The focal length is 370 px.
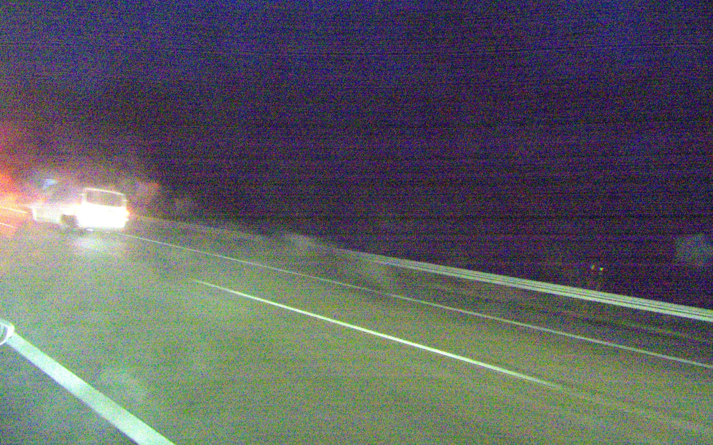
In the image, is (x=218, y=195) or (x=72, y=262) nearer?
(x=72, y=262)

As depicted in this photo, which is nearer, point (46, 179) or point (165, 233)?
point (165, 233)

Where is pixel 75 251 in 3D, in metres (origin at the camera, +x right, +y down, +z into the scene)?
(-7.84, 0.50, 10.17)

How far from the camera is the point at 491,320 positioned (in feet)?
28.2

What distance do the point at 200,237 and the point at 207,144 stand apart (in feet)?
77.2

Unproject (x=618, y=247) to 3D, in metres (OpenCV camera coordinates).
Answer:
(13.80, 0.79, 19.46)

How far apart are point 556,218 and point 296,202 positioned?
614 inches

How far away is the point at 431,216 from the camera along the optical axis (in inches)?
715

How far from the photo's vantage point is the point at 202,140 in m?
39.8

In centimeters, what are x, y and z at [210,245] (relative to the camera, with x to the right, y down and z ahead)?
(-790, 65, 1957)

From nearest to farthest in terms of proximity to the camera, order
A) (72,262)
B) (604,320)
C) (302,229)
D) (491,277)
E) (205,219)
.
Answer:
(72,262)
(604,320)
(491,277)
(302,229)
(205,219)

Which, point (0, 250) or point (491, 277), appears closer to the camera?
point (0, 250)

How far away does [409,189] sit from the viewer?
19499mm

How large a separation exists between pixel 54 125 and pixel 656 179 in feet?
144

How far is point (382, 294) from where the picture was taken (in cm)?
996

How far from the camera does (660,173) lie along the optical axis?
52.1ft

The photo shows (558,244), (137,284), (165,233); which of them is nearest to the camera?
(137,284)

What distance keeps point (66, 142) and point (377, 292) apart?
37.0 m

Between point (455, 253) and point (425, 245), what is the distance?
1.56m

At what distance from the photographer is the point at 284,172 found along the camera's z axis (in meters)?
24.0

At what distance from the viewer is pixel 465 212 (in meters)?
17.2

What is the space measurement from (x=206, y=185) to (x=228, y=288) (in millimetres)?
24297

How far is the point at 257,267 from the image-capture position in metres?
12.3
